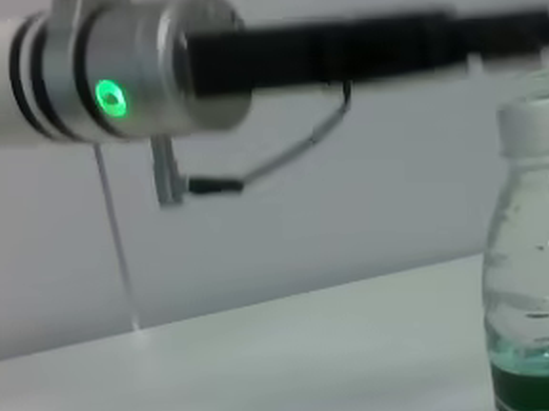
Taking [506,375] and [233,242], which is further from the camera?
[233,242]

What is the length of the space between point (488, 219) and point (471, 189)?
0.095ft

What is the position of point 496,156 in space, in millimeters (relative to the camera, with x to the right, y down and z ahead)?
(174, -39, 899)

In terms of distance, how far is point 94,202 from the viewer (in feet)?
2.791

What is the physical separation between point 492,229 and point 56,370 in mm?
443

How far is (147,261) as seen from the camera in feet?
2.836

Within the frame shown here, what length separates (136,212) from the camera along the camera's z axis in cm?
85.7

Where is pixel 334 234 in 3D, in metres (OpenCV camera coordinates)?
(0.045, 0.022, 0.887)

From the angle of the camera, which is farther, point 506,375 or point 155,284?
point 155,284

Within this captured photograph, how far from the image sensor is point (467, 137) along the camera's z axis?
89.2 centimetres

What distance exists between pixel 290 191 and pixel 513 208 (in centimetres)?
47.5

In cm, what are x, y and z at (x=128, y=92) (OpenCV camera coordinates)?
(-5.5, -4.3, 45.6)

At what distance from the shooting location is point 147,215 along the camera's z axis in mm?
859

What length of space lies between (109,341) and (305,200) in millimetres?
178

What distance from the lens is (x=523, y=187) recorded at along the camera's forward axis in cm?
40.3

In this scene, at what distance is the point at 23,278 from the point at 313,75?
477 millimetres

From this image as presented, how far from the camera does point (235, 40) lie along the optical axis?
436 mm

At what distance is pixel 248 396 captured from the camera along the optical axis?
2.198ft

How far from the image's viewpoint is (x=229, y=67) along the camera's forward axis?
1.434ft

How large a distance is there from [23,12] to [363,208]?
0.903 ft
